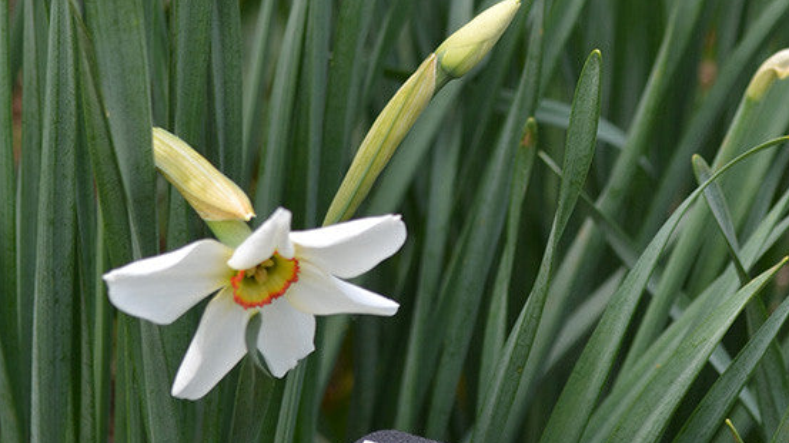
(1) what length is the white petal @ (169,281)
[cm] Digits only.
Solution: 2.4
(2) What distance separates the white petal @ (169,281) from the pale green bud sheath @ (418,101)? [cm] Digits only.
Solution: 7.3
